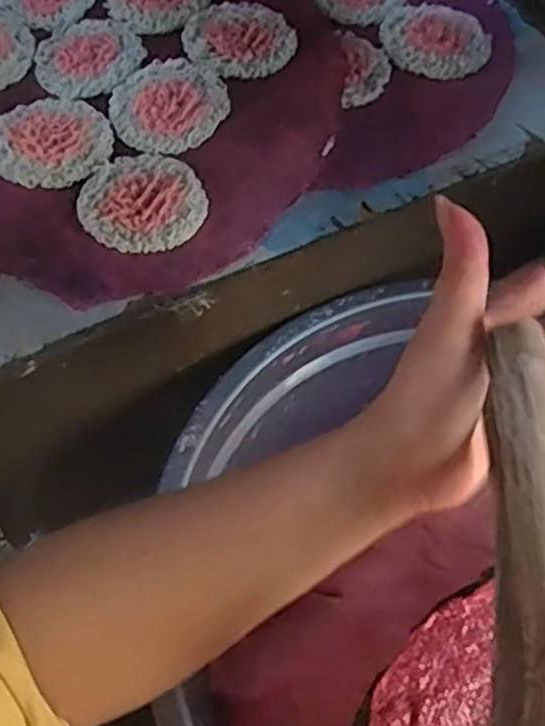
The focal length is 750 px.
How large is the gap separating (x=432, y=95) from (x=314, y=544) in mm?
359

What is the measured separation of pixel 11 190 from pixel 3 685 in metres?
0.308

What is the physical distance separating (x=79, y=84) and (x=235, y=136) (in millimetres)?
123

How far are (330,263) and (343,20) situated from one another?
22.1 centimetres

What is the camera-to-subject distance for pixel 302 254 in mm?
460

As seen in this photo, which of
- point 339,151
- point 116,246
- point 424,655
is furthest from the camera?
point 339,151

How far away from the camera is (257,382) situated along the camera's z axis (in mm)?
493

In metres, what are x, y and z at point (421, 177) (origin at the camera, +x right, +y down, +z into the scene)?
(0.097, -0.122, 0.493)

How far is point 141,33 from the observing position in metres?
0.546

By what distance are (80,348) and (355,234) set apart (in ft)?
0.604

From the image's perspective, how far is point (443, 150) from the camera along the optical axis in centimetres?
50.7

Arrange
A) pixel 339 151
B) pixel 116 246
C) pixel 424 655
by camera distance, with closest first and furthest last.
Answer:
pixel 424 655 → pixel 116 246 → pixel 339 151

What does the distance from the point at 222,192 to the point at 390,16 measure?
0.734 feet

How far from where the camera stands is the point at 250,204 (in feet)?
1.522

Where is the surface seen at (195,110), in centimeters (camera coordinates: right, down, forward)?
(-5.2, -17.1, 49.8)

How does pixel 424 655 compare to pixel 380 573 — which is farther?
pixel 380 573

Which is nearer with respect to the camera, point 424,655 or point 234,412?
point 424,655

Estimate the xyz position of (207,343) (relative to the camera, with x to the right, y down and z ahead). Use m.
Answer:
(-0.042, -0.013, 0.481)

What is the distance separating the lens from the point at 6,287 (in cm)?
42.9

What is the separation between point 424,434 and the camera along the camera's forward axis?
0.299 metres

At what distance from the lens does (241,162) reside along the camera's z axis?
0.485 meters

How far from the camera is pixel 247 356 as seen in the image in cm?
48.9

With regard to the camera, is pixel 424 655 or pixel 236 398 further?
pixel 236 398
